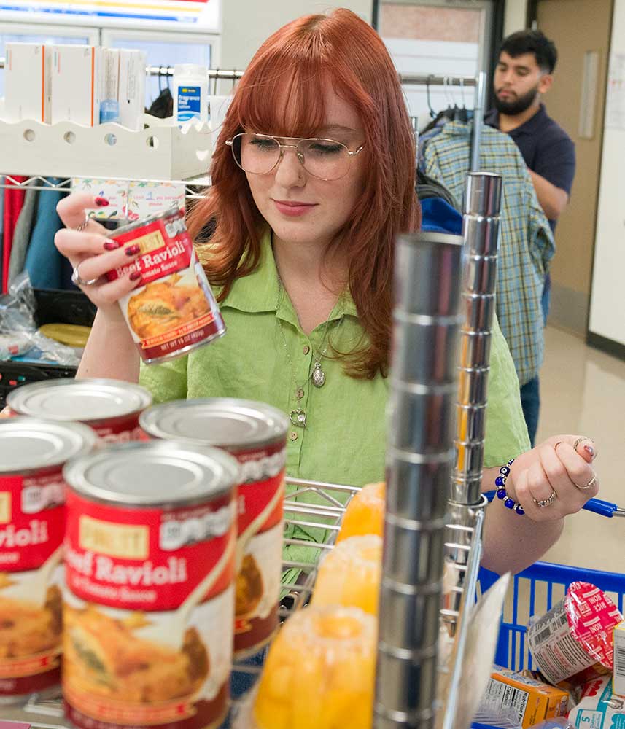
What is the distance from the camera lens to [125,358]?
125 centimetres

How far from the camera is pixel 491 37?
7805 mm

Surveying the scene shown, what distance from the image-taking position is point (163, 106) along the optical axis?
369 centimetres

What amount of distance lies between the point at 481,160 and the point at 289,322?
7.10ft

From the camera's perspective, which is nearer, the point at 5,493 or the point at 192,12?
the point at 5,493

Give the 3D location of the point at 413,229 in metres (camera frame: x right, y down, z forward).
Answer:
(0.17, -0.23, 1.58)

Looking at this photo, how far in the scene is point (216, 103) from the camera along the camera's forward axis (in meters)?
2.79

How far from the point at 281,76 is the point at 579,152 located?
6306 mm

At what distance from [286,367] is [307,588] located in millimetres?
694

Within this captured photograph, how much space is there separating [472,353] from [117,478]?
0.45 meters

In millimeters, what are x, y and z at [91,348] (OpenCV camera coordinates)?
(-301, -21, 1253)

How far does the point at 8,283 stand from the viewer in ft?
10.4

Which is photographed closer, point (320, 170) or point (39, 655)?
point (39, 655)

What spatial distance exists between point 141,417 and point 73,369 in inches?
66.4

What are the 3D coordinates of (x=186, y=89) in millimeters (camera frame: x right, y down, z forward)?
(-321, -701, 2342)

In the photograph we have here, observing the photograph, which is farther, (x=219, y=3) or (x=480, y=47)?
(x=480, y=47)

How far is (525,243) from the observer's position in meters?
3.36

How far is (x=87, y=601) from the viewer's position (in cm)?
58

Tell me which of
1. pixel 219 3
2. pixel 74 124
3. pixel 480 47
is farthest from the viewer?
pixel 480 47

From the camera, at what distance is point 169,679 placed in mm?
584

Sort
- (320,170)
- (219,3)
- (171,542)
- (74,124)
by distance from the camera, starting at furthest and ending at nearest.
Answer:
(219,3) > (74,124) > (320,170) > (171,542)

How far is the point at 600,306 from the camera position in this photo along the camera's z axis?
674 centimetres

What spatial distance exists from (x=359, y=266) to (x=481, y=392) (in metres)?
0.59
